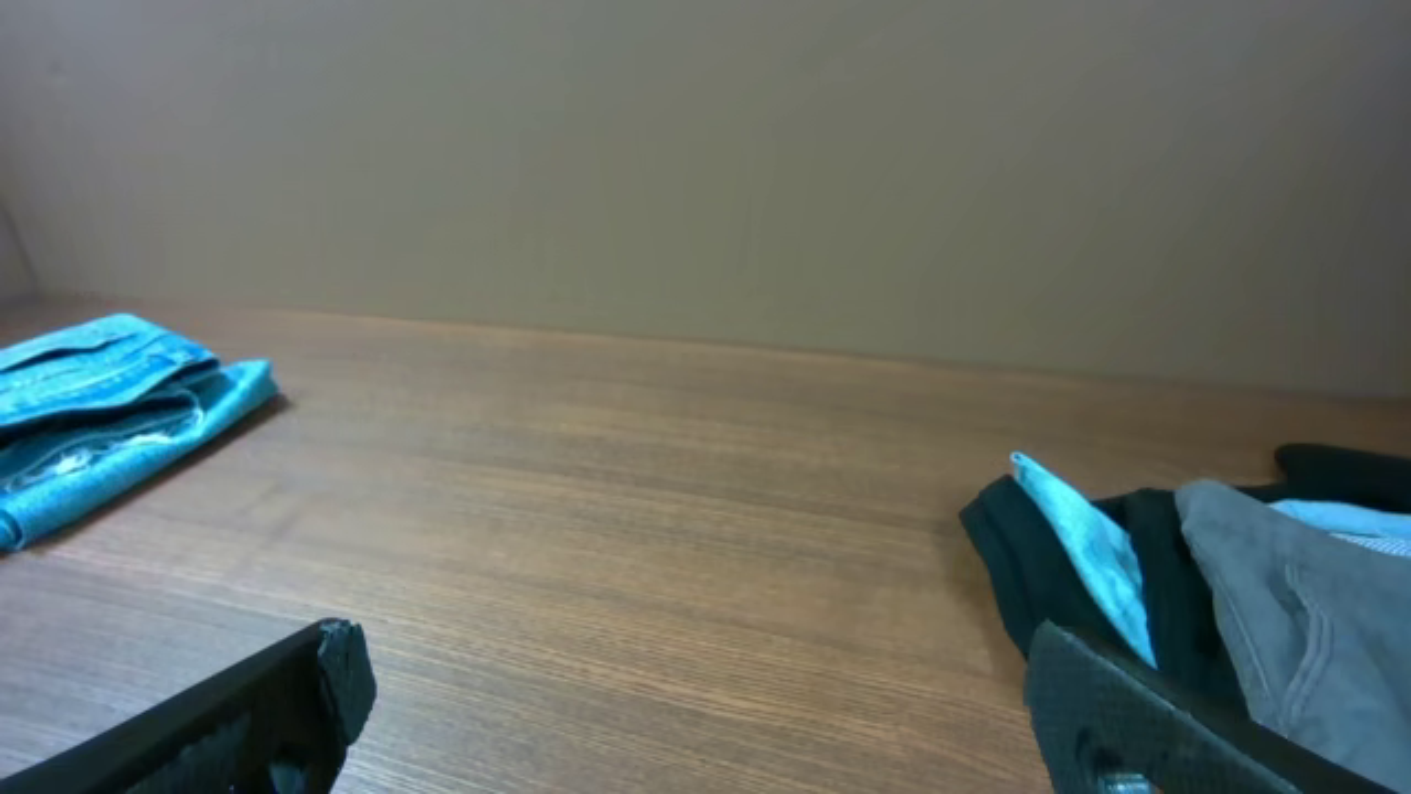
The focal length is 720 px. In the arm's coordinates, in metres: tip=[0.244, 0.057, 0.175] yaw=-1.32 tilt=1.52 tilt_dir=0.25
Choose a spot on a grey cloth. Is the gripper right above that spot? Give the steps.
Grey cloth: pixel (1310, 592)
Where the gripper would land: below the image
Error right in the image ≈ 0.270 m
Error up in the image ≈ 0.175 m
Image right, in the arm's axes = (cos(yaw), sin(yaw)) = (cos(-1.32), sin(-1.32)) = (0.248, -0.969)
Image up, in the arm's axes = (-sin(yaw), cos(yaw)) = (0.969, 0.248)
Move = error right * image right + error up * image up = 0.270 * (0.248, -0.969) + 0.175 * (0.969, 0.248) = (0.237, -0.218) m
Goal = tip + move = (0.244, 0.057) + (0.237, -0.218) = (0.481, -0.161) m
Length of the move = sqrt(0.237^2 + (-0.218)^2) = 0.322 m
Lined up (within 0.02 m)? 0.322 >= 0.02, so no
